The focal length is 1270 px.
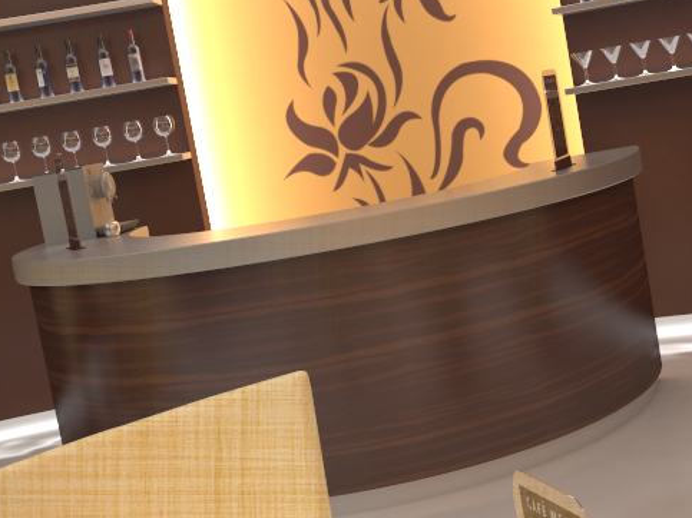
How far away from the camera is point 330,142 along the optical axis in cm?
790

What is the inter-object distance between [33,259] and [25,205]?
2.03 m

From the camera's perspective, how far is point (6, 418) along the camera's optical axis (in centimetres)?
740

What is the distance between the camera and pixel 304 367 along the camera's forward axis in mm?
4715

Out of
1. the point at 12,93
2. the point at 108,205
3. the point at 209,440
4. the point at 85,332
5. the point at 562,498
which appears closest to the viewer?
the point at 562,498

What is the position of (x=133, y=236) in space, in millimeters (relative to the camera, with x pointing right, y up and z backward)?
(-923, 100, -5687)

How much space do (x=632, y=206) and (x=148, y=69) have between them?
305cm

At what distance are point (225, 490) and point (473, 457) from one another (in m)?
2.51

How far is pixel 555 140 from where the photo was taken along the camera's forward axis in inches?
204

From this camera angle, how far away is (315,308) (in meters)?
4.68

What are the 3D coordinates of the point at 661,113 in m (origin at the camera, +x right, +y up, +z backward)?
(1.67, 0.77, -6.60)

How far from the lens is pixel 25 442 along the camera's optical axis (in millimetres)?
7181

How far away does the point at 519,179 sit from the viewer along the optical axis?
198 inches

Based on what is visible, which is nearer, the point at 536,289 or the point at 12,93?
the point at 536,289

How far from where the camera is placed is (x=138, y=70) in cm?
709

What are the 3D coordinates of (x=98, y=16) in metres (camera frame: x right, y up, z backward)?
(-1.38, 1.36, -7.22)

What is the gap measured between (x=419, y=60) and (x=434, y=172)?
69 cm

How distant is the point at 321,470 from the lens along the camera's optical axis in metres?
2.41

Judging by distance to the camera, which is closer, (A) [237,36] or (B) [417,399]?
(B) [417,399]

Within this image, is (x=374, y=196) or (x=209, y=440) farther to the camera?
(x=374, y=196)

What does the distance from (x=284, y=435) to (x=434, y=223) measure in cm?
234

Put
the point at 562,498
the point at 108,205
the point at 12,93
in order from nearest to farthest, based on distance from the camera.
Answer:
the point at 562,498, the point at 108,205, the point at 12,93

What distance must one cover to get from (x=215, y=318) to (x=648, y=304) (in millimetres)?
1994
